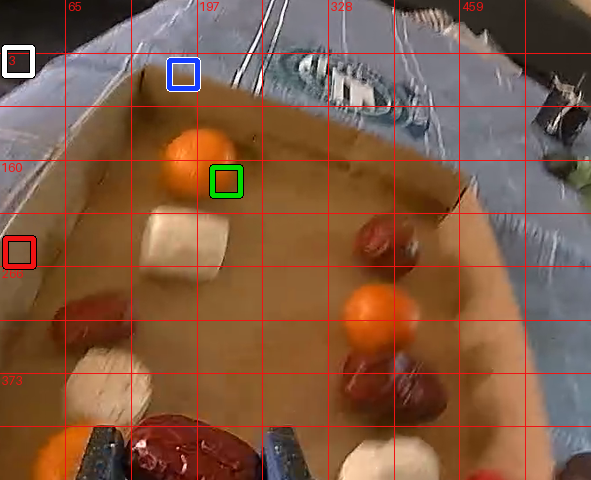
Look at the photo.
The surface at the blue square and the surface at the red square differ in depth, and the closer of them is the surface at the red square.
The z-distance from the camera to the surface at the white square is 98.7cm.
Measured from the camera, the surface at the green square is 25.8cm away.
